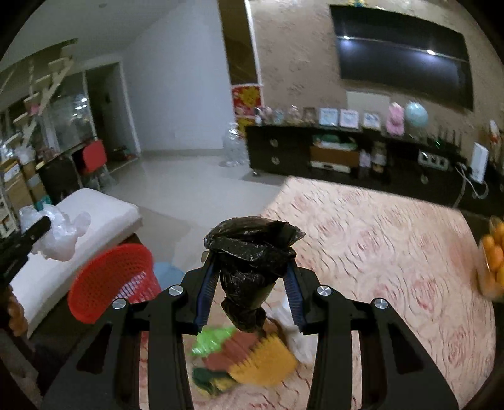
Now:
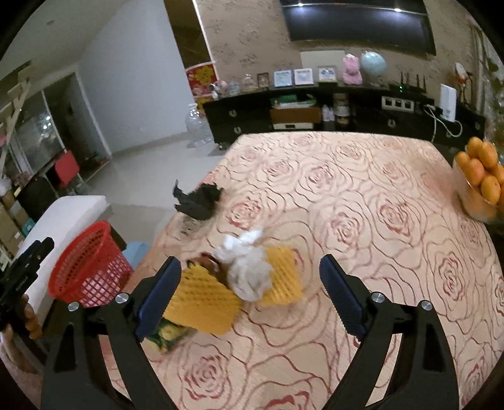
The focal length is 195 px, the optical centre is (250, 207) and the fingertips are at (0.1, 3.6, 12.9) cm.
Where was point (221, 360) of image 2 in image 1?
[268, 407]
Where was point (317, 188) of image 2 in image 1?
[364, 256]
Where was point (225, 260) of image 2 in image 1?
[285, 324]
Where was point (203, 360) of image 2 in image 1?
[250, 406]
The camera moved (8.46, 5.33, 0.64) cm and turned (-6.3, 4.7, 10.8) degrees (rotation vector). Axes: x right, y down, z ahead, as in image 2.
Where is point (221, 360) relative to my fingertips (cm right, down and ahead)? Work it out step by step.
In image 1: (268, 407)
Lens distortion: too large to triangulate
Estimated depth ≈ 16.3 cm
Right of the camera ≈ -3.2 cm
Down from the camera ≈ 16.6 cm
Offset = (right, down, depth) - fingertips = (-3.2, 16.6, 16.3) - (0.1, 3.6, 12.9) = (-3.3, 13.0, 3.4) cm
Is that point where the fingertips would close? no
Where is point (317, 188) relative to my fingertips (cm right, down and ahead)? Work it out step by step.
In image 1: (364, 256)
Lens distortion: too large to triangulate
Estimated depth ≈ 34.2 cm
Right of the camera ≈ 12.2 cm
Down from the camera ≈ -3.5 cm
Offset = (right, down, depth) - fingertips = (12.2, -3.5, 34.2) - (0.1, 3.6, 12.9) = (12.1, -7.1, 21.3) cm
Is that point where the fingertips would close? no
